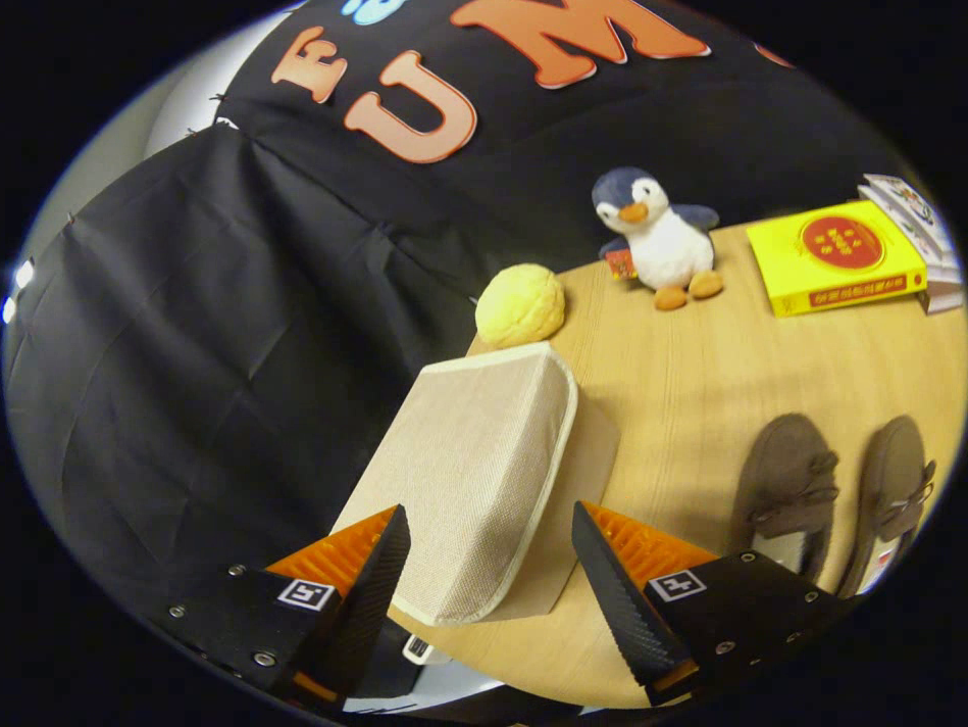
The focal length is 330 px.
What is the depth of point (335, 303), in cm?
87.8
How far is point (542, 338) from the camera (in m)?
0.532
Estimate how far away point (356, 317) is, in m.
0.915
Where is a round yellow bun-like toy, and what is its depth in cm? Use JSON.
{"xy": [521, 303], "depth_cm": 49.5}
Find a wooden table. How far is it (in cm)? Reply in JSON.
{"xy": [703, 380], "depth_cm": 32.5}
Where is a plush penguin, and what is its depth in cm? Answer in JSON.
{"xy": [657, 237], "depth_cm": 36.3}
